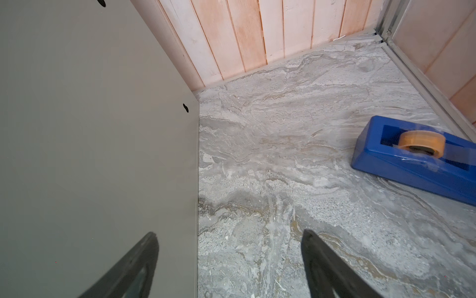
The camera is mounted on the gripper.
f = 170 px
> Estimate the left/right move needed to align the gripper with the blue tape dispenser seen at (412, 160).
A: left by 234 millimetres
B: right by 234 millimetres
B
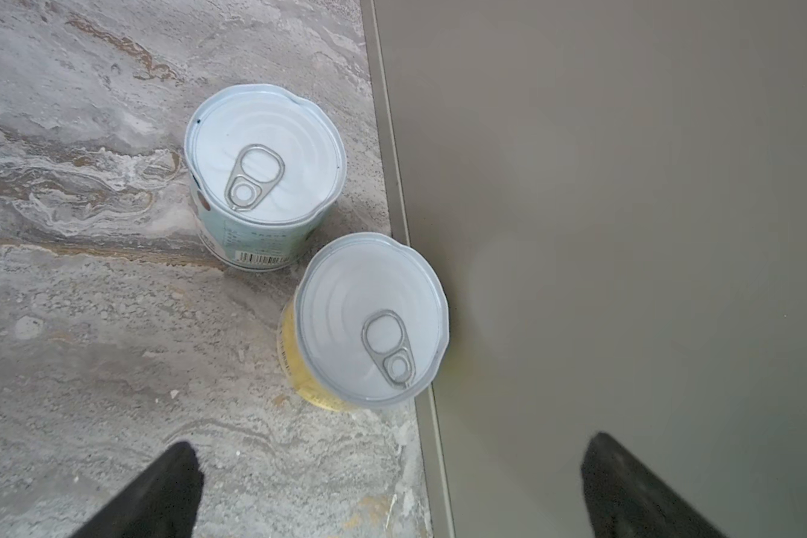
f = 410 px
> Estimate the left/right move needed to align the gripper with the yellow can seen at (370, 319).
Left by 7 millimetres
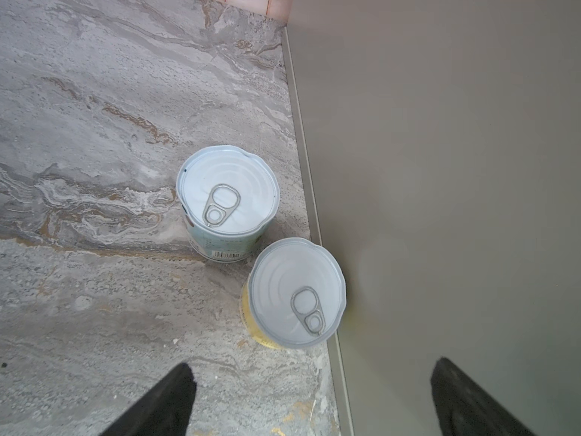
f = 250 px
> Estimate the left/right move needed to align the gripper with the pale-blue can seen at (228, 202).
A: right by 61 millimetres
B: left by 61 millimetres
B
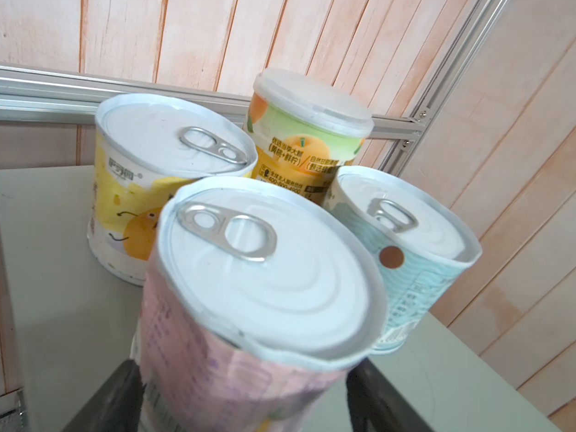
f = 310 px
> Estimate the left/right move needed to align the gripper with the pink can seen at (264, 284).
Right by 7 millimetres
